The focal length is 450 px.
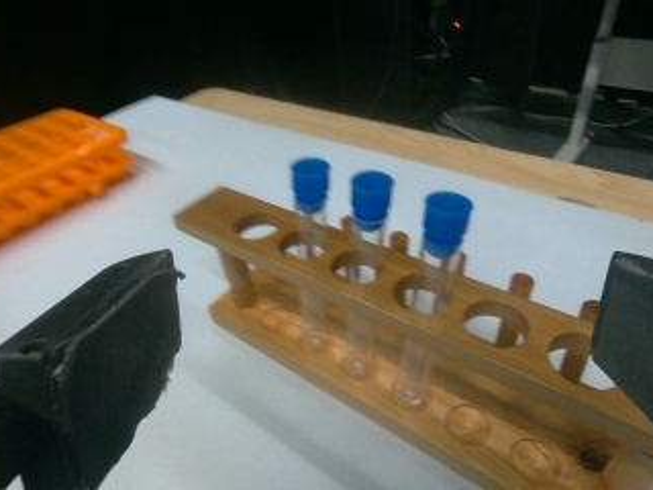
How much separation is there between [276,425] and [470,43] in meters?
2.095

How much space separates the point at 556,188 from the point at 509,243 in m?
0.121

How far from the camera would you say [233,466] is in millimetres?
214

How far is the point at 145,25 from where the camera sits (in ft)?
4.179

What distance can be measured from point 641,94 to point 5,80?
2.172 m

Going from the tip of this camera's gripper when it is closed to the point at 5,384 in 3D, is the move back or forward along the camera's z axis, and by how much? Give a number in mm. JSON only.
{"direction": "back", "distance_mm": 55}

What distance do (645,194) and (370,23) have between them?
50.86 inches

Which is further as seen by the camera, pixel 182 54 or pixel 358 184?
pixel 182 54

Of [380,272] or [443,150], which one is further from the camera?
[443,150]

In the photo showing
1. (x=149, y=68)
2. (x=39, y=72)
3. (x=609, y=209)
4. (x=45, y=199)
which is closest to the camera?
(x=609, y=209)

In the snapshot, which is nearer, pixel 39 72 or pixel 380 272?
pixel 380 272

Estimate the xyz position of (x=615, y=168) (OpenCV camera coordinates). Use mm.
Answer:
(1003, -266, 1499)

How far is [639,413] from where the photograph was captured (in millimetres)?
128

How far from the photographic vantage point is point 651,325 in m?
0.071

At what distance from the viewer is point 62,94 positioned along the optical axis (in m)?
1.077

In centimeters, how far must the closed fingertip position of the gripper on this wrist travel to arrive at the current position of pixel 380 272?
7.1

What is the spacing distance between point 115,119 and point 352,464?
536 mm

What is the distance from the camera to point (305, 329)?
239mm

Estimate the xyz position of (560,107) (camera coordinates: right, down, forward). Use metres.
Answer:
(1.029, -0.606, 1.909)

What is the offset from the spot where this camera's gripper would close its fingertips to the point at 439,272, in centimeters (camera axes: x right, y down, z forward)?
(2.9, 0.4, 4.9)

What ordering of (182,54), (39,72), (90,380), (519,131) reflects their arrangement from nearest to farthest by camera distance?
(90,380) → (39,72) → (182,54) → (519,131)

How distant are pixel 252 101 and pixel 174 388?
479 mm

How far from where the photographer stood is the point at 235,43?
158.5 cm

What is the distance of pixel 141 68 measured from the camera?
129.0 cm

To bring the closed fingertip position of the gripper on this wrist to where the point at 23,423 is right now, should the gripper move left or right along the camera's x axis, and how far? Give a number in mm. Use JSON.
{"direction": "left", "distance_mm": 51}

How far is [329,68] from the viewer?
1606mm

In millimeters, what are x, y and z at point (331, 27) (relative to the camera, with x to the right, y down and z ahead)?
(19, -745, 1513)
